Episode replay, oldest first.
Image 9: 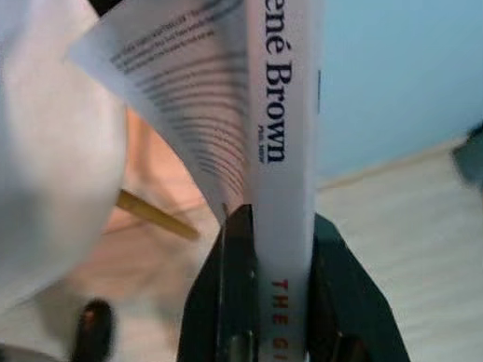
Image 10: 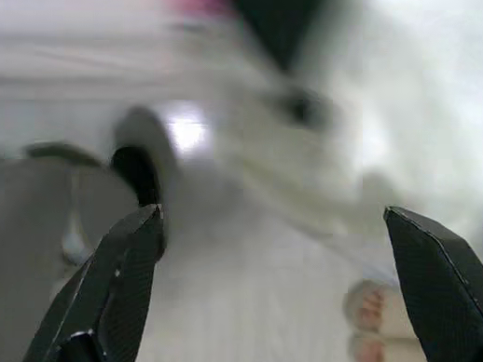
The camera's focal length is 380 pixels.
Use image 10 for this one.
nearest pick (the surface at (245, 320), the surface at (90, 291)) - The surface at (90, 291)
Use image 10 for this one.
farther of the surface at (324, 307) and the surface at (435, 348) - The surface at (324, 307)
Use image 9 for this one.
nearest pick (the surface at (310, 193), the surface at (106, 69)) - The surface at (310, 193)
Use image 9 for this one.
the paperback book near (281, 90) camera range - 2.4 in
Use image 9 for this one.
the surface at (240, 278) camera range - 2.7 in
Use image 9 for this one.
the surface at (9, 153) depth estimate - 13.1 in
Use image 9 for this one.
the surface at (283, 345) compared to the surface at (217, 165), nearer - The surface at (283, 345)
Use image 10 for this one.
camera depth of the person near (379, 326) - 25.6 in
